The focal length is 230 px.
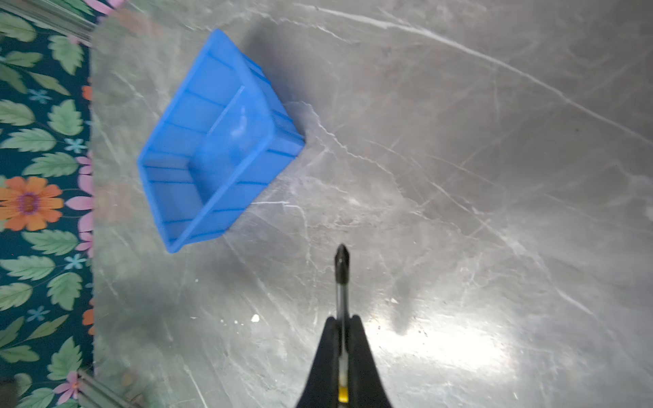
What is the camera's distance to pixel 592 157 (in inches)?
5.71

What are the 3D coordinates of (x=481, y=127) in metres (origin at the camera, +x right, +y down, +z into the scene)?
(0.106, -0.049, 0.173)

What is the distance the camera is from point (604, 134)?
0.467 ft

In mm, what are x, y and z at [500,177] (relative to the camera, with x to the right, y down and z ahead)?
(116, -13, 167)

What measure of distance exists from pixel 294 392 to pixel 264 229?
0.565 feet

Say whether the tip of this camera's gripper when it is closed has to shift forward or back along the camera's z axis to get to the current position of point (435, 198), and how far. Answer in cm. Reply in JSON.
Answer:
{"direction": "forward", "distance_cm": 9.3}

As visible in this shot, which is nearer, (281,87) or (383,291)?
(383,291)

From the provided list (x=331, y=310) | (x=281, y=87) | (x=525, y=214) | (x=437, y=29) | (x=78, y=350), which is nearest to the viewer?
(x=525, y=214)

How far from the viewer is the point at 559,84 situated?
5.99 inches

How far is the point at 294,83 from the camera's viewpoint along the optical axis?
253 mm

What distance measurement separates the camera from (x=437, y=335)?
18.7 centimetres

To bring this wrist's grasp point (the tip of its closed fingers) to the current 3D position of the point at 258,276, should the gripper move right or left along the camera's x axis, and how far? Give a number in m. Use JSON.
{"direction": "left", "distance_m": 0.099}

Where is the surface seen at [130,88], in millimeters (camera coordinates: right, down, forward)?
(-395, -191, 428)

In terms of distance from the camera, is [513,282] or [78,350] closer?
[513,282]

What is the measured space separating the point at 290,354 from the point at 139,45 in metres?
0.546

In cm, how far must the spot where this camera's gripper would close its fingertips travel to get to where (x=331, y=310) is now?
14.9

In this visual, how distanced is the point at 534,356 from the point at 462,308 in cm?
5.0

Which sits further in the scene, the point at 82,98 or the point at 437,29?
the point at 82,98

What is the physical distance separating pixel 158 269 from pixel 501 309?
0.475 metres

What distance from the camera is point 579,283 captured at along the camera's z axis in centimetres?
14.8

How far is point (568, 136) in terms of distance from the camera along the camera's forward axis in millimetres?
150

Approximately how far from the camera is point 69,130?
1.765 feet

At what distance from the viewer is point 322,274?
237mm

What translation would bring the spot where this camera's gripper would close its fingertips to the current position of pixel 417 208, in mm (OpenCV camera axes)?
(66, -41, 100)

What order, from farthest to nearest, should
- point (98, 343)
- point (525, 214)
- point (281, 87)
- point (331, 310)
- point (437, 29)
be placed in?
point (98, 343), point (281, 87), point (331, 310), point (437, 29), point (525, 214)

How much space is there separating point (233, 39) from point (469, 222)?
342 mm

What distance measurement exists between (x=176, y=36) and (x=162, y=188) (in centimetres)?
23.7
